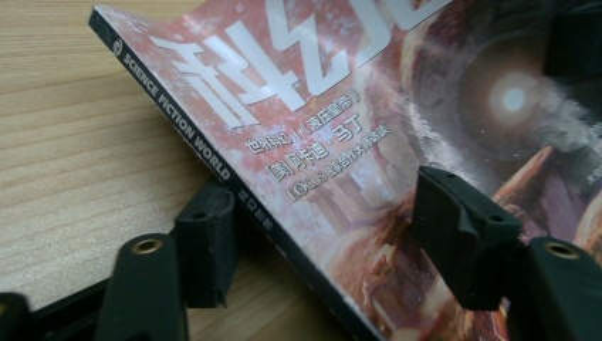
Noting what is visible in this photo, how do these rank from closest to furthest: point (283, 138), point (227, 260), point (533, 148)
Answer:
point (227, 260) < point (283, 138) < point (533, 148)

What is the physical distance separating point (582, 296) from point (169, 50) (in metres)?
0.110

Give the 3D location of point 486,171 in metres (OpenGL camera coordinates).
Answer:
(0.064, 0.000, -0.107)

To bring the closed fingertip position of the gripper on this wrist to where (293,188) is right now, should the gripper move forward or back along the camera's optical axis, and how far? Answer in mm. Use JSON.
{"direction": "back", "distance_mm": 28}

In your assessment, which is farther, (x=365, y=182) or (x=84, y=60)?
(x=84, y=60)

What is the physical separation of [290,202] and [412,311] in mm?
44

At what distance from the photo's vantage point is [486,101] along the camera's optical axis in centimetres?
11.4

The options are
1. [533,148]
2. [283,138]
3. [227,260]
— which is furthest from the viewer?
[533,148]

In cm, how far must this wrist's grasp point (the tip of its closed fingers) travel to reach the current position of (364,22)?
6.4

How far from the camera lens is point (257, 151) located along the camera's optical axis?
0.087m

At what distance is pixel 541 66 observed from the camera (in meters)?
0.105

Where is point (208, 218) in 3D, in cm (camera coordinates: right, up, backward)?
(-2.0, -1.0, -6.5)

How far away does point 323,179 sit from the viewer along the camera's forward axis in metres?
0.093

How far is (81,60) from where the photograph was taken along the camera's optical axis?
0.404 ft

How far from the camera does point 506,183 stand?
0.343 ft

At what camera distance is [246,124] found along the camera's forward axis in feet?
0.301

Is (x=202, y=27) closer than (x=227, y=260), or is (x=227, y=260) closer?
(x=227, y=260)

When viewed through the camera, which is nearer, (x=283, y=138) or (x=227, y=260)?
(x=227, y=260)

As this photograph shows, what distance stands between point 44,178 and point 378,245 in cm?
10.3

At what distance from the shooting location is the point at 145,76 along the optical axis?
0.078 m

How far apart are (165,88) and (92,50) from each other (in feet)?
0.259

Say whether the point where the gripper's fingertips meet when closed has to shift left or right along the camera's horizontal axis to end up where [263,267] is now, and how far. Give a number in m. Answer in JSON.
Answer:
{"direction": "left", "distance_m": 0.022}

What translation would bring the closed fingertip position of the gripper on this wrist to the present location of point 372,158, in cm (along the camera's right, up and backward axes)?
(1.4, 1.2, 1.0)

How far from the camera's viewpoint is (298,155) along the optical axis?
0.094 meters

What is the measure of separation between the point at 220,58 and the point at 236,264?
0.068 metres

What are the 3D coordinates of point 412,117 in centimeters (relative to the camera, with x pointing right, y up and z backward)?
(4.1, 2.0, -11.4)

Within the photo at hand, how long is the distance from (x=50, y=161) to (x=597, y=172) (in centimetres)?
17.9
